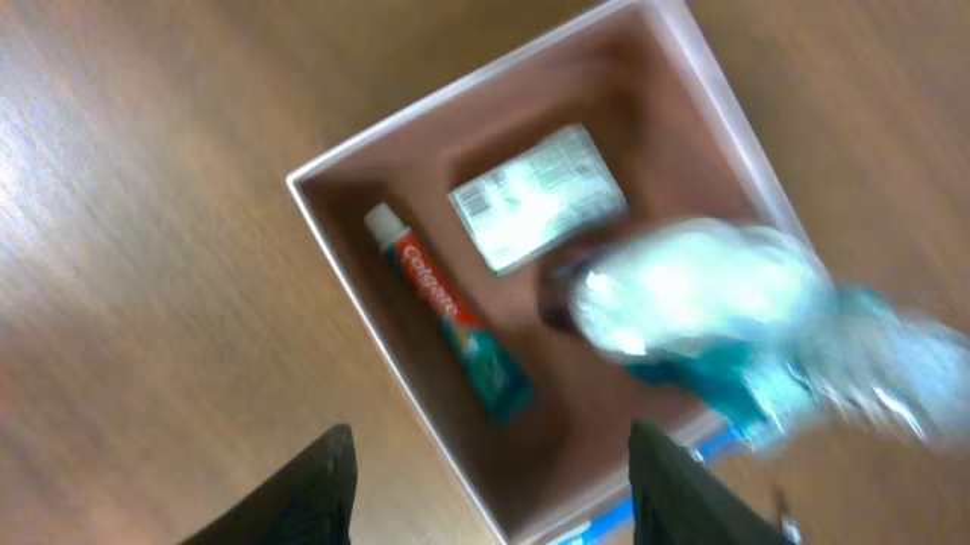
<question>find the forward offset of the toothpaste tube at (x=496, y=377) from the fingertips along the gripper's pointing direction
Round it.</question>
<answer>Around 0.17 metres forward.</answer>
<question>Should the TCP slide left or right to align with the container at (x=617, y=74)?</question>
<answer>The container at (x=617, y=74)? right.</answer>
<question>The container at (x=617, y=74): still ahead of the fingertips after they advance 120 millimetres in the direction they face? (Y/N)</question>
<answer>Y</answer>
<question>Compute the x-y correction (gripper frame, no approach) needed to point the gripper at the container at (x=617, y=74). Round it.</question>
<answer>Move the gripper 0.08 metres right and 0.06 metres up.</answer>
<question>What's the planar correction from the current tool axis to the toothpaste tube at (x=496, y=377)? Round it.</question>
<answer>Shift 0.01 metres right and 0.11 metres down.</answer>
